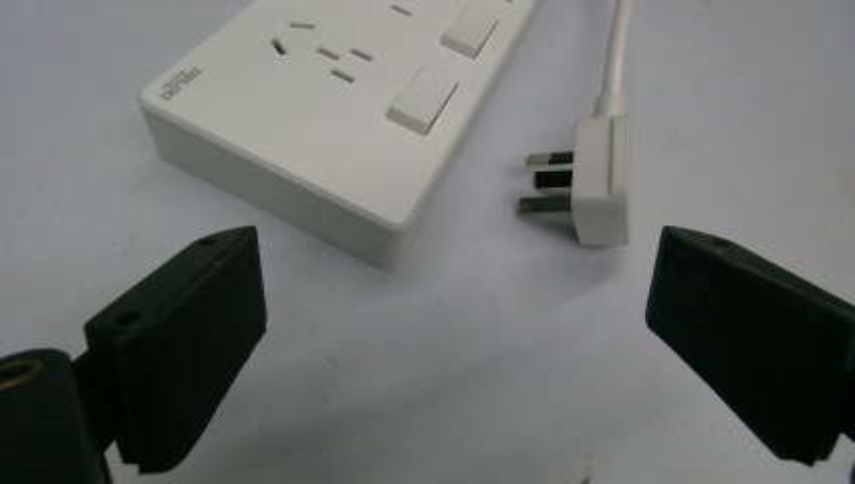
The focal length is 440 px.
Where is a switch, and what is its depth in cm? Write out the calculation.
Location: (416, 105)
Opposite edges: (404, 88), (439, 111)
Apparent span = sqrt((439 - 404)^2 + (111 - 88)^2) = 42 px
Real span: about 1.4 cm
Distance = focal length * real span / apparent span = 440 * 1.4 / 42 = 14.7 cm
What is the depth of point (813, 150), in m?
0.21
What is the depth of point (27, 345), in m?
0.11
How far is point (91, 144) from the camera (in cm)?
13.7
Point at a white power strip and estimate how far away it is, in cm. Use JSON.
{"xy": [313, 109], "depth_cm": 13.1}
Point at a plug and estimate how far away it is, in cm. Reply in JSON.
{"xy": [595, 178], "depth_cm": 13.1}
